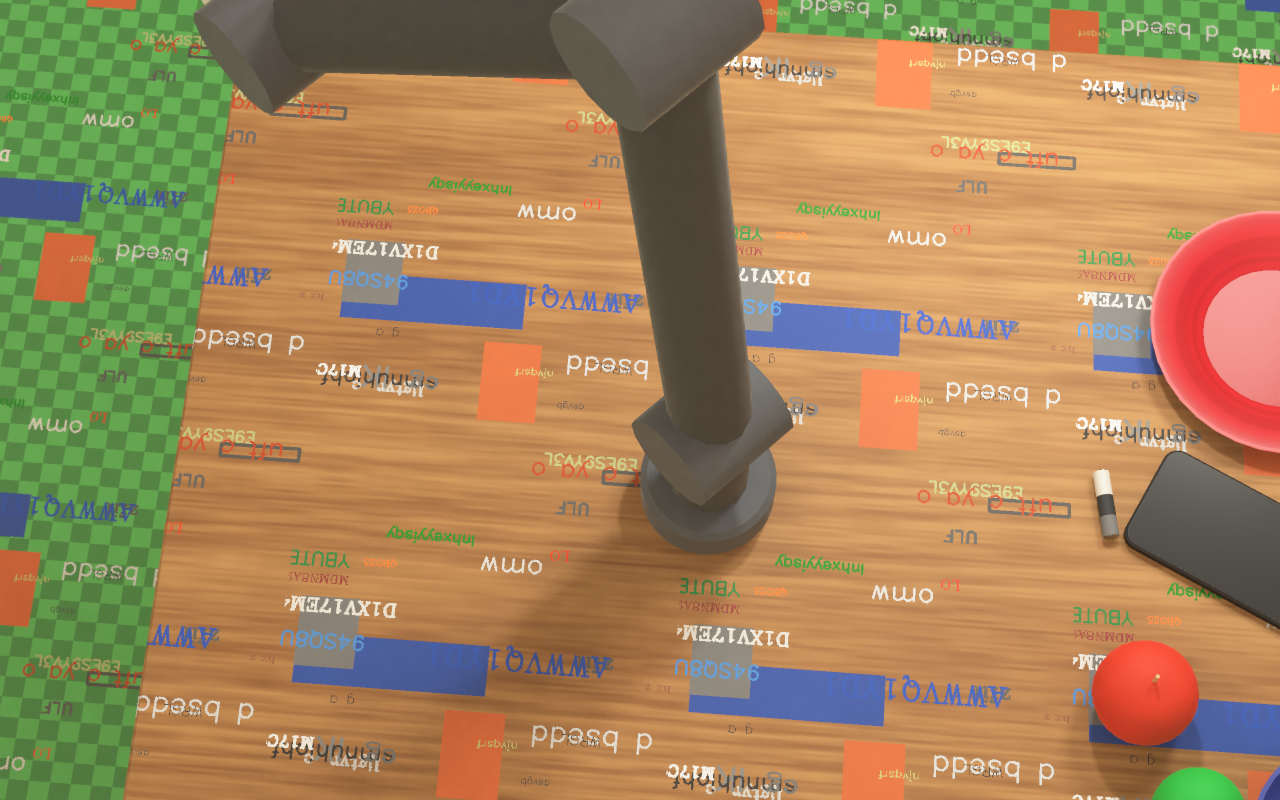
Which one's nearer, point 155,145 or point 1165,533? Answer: point 1165,533
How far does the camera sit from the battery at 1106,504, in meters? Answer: 1.56 m
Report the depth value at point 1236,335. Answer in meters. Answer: 1.61 m
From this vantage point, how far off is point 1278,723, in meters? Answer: 1.52 m
